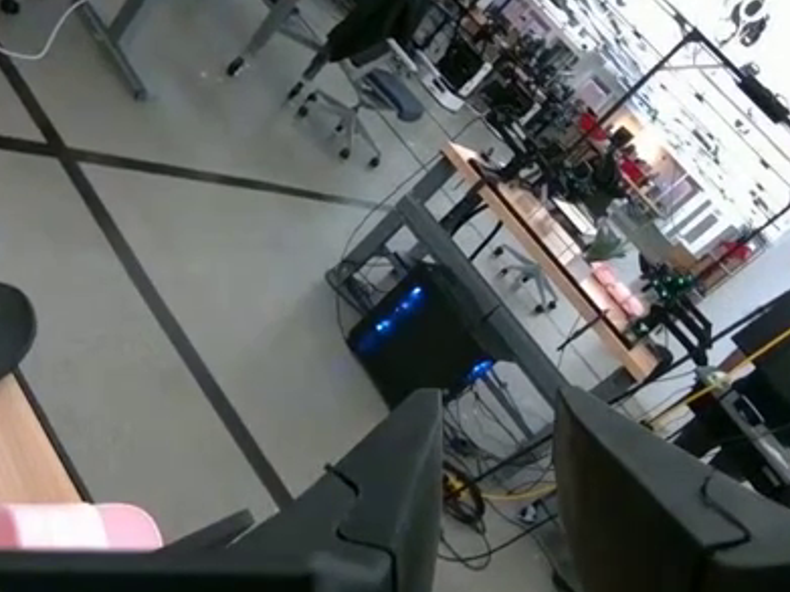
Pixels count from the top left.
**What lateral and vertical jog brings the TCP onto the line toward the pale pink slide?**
left: 25.3 cm and down: 20.1 cm

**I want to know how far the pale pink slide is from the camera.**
38.2 cm

